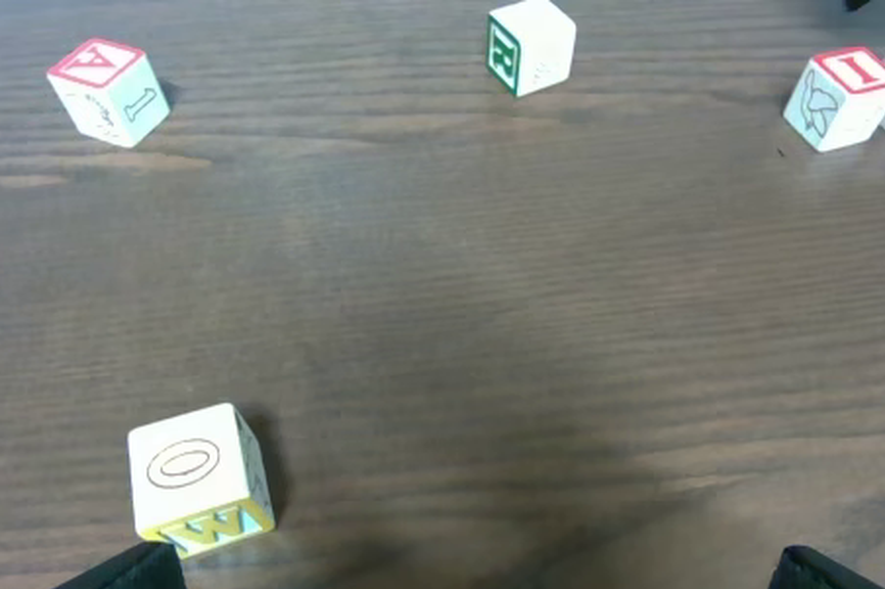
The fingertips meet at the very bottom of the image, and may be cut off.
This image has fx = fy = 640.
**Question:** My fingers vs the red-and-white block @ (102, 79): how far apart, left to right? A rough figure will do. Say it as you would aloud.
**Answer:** Left by fifteen centimetres

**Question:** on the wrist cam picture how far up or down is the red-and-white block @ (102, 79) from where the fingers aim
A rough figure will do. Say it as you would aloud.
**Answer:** Up by six centimetres

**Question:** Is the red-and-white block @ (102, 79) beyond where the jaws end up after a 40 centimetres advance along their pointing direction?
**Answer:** Nope

